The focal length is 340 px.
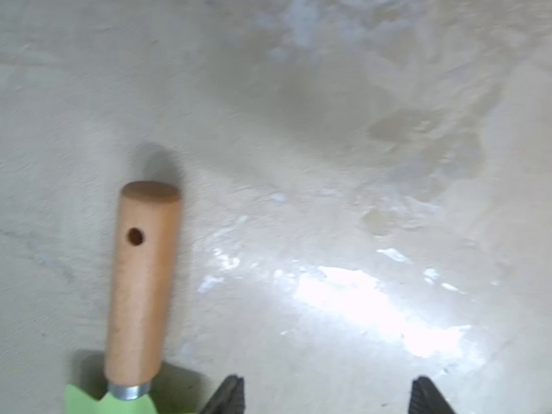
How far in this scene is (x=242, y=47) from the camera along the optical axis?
13.5 centimetres

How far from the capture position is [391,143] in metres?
0.133

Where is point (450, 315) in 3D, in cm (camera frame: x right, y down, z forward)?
(8.2, 4.8, 14.8)

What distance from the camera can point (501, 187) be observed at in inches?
5.07

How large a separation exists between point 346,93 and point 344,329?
0.332 ft

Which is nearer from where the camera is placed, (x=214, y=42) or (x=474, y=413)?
(x=214, y=42)

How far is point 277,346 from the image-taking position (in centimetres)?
16.9

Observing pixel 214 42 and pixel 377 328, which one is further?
pixel 377 328

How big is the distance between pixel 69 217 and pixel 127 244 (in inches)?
1.79

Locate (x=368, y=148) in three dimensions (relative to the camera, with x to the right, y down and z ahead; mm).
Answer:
(38, -22, 136)

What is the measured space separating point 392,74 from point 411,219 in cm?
5.7

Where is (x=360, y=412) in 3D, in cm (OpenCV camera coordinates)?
(4.4, 9.9, 17.2)

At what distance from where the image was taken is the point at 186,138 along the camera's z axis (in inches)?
5.87

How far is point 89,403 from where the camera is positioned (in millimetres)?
178

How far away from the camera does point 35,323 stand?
189 millimetres

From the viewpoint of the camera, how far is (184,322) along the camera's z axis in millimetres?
175

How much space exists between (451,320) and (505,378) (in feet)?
0.138

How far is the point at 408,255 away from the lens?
0.144m

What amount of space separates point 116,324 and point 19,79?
0.324 feet

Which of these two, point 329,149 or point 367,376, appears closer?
point 329,149

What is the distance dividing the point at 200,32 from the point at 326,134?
0.060 m
